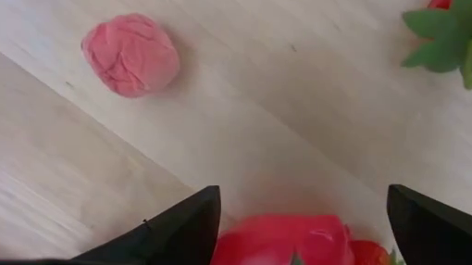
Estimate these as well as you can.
The red fruit seen at x=282, y=261, compared to the pink ball, appears on the right side in the image.
Looking at the image, the red fruit seen at x=282, y=261 is positioned relative to the pink ball in this vertical direction: down.
